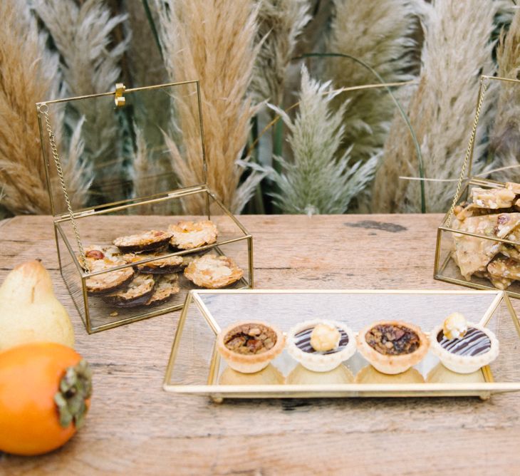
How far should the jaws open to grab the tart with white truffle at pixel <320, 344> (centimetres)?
4.5 centimetres
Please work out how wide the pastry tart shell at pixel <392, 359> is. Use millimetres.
46 millimetres
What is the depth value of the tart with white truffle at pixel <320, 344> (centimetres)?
67.3 centimetres
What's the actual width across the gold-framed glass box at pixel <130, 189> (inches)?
5.5 inches
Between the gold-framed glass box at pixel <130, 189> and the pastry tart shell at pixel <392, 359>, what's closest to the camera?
the pastry tart shell
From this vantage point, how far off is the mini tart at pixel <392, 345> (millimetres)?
674 millimetres
